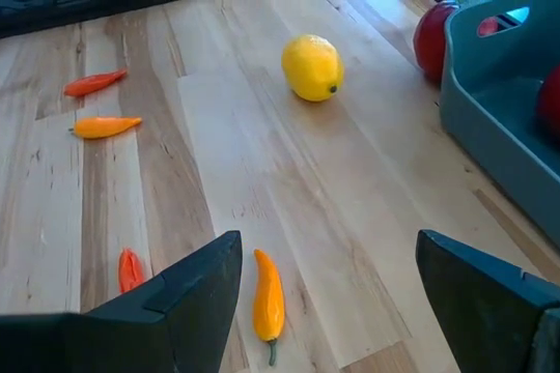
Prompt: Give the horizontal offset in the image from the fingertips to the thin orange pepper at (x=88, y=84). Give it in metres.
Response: 0.219 to the left

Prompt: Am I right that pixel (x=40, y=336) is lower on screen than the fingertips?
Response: yes

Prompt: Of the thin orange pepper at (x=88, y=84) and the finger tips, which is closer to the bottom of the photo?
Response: the finger tips

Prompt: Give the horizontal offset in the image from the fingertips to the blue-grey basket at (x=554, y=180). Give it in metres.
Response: 0.126 to the right

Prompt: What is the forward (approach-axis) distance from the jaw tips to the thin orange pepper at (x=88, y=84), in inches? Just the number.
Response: 9.5

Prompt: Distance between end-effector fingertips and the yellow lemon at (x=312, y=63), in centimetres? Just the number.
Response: 20.4

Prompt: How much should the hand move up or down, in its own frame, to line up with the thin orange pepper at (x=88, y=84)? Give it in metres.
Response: 0.035 up

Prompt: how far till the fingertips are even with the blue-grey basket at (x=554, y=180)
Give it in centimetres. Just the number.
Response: 7.6

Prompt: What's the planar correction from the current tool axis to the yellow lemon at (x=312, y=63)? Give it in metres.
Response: 0.003 to the left, then 0.053 up

